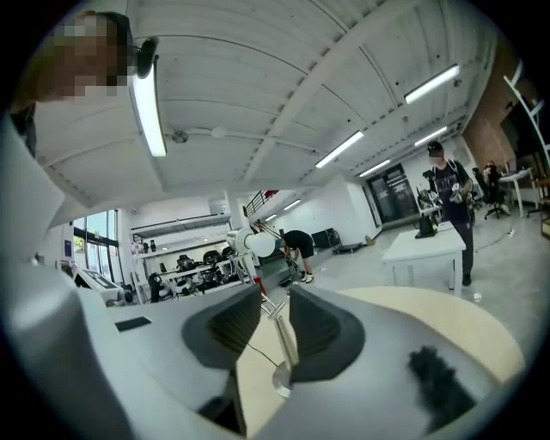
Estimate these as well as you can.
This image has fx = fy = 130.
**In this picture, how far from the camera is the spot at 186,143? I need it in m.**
1.615 meters

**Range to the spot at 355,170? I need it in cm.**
465.3 centimeters

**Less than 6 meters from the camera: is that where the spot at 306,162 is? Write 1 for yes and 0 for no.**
1

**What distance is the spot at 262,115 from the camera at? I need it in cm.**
164.2 centimeters

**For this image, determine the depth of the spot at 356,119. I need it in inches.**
79.1 inches

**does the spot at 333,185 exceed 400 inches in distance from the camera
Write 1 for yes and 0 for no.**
0

